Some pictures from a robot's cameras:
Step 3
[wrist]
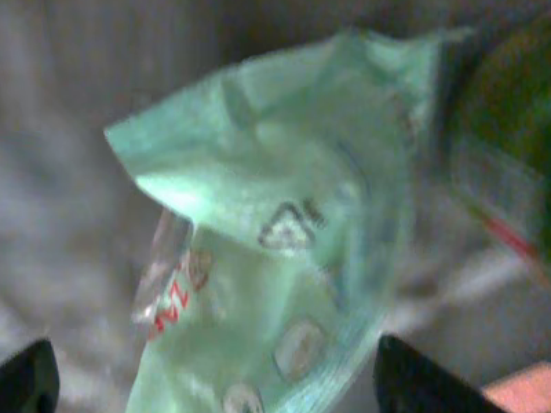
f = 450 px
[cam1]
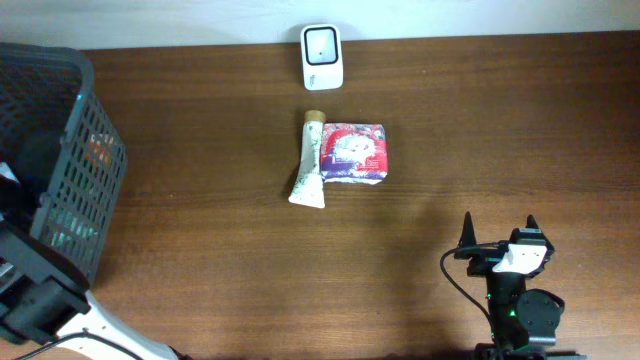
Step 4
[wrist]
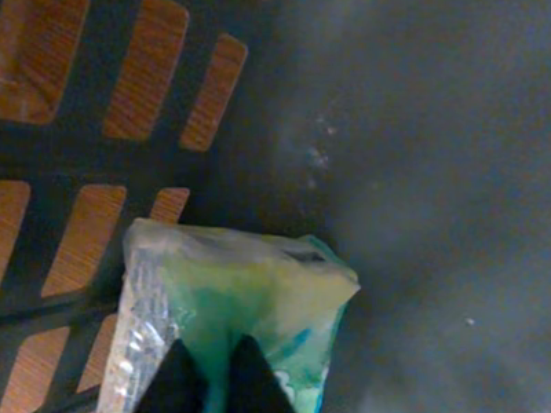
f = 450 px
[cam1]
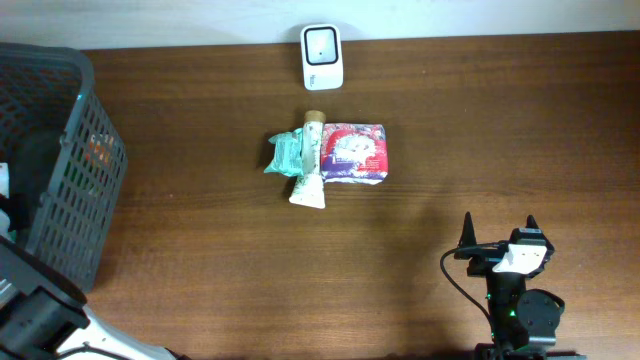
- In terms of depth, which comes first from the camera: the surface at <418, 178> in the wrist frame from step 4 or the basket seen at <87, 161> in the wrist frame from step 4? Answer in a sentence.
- Of the surface at <418, 178> in the wrist frame from step 4 and the basket seen at <87, 161> in the wrist frame from step 4, the camera is closer to the basket seen at <87, 161> in the wrist frame from step 4.
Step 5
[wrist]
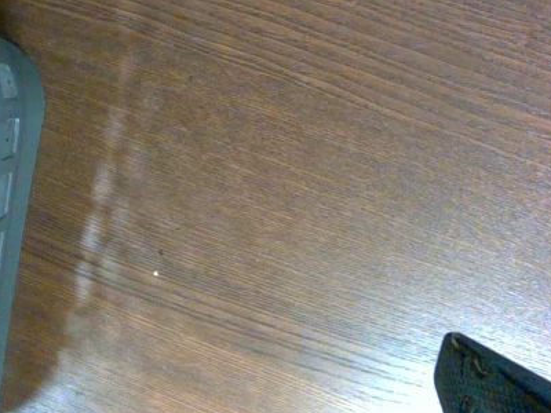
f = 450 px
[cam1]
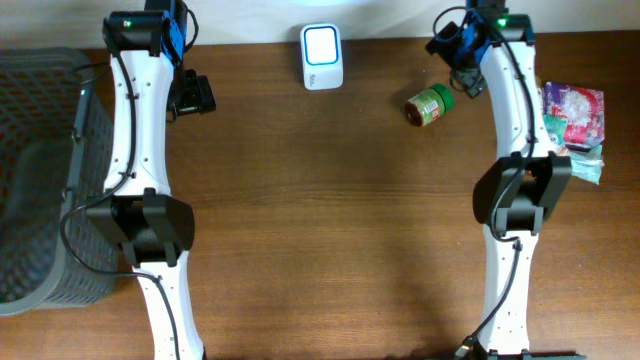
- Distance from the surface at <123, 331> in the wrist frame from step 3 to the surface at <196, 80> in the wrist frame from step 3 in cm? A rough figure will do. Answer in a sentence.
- The straight-line distance between the surface at <196, 80> in the wrist frame from step 3 and the surface at <123, 331> in the wrist frame from step 3 is 9cm.
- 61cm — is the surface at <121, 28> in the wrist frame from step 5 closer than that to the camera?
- yes
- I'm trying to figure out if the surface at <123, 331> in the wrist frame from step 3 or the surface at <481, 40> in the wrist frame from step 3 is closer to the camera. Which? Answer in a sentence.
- Of the surface at <123, 331> in the wrist frame from step 3 and the surface at <481, 40> in the wrist frame from step 3, the one in front from the camera's view is the surface at <481, 40> in the wrist frame from step 3.
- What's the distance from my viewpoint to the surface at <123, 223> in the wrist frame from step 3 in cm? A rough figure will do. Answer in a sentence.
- Measured from the camera, the surface at <123, 223> in the wrist frame from step 3 is 13cm away.
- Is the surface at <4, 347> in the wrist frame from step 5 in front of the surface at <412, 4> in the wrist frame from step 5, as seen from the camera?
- no
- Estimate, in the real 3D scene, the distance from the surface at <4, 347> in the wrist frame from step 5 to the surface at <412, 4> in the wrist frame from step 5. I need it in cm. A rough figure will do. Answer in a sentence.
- A string stretched from the surface at <4, 347> in the wrist frame from step 5 to the surface at <412, 4> in the wrist frame from step 5 would measure 35cm.
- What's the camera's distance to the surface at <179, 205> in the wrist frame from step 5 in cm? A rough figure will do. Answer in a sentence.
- The camera sees the surface at <179, 205> in the wrist frame from step 5 at a depth of 27cm.
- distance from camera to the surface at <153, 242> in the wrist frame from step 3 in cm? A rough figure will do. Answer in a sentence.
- In camera coordinates, the surface at <153, 242> in the wrist frame from step 3 has a depth of 14cm.
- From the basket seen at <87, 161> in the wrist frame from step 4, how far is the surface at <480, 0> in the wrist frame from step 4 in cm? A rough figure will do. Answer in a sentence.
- The estimated distance from the surface at <480, 0> in the wrist frame from step 4 to the basket seen at <87, 161> in the wrist frame from step 4 is 9cm.
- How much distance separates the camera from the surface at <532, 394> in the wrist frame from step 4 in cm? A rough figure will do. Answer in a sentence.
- Measured from the camera, the surface at <532, 394> in the wrist frame from step 4 is 10cm away.
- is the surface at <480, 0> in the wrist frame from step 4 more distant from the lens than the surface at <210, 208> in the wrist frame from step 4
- no
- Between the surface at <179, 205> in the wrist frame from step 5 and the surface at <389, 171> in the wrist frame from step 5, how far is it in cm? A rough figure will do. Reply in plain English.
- Straight-line distance, the surface at <389, 171> in the wrist frame from step 5 to the surface at <179, 205> in the wrist frame from step 5: 12cm.
